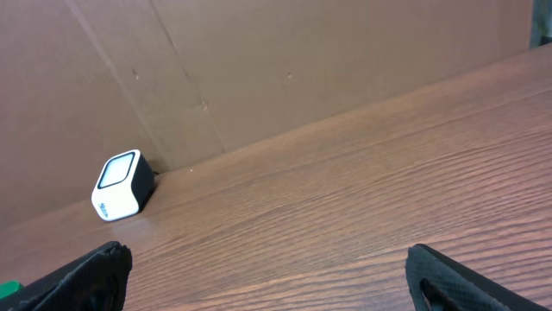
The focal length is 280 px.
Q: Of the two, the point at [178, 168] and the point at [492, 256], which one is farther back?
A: point at [178, 168]
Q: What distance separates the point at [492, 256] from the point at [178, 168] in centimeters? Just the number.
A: 60
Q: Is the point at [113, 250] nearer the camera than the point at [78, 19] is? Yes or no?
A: Yes.
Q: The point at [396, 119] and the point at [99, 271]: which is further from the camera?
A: point at [396, 119]
